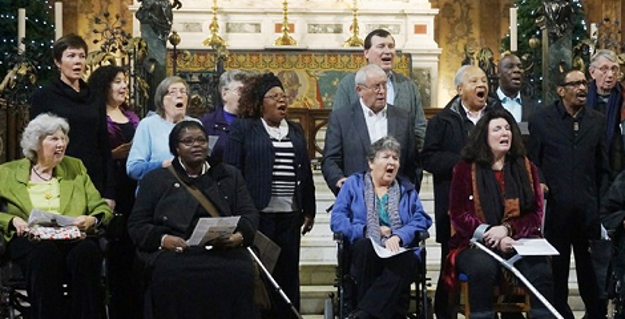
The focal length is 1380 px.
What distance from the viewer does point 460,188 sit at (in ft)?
24.1

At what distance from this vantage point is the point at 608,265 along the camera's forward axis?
7547 mm

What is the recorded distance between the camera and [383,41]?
7955 mm

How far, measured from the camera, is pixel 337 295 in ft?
24.3

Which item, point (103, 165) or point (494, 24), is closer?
point (103, 165)

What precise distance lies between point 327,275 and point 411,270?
2.20 m

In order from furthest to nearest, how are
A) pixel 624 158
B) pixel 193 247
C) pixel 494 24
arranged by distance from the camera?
pixel 494 24, pixel 624 158, pixel 193 247

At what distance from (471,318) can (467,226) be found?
49 centimetres

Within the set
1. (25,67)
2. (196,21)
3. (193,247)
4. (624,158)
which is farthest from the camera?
(196,21)

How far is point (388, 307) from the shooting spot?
7144 millimetres

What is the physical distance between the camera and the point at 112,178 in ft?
24.6

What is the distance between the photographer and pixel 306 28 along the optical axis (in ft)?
53.2

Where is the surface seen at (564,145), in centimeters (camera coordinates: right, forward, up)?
(141, 773, 8)

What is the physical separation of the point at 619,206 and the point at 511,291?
760mm

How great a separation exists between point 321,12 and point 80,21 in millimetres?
4164

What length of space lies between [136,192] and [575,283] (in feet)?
11.4

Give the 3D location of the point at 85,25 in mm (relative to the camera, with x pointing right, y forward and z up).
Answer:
(-3064, 18819, 1807)

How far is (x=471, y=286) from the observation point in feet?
23.3

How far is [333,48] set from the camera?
1583 centimetres

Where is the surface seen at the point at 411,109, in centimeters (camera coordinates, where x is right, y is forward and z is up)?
(59, 819, 30)

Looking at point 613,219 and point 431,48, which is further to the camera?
point 431,48

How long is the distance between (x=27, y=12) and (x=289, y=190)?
10232 mm

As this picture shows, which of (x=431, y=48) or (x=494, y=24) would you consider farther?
(x=494, y=24)
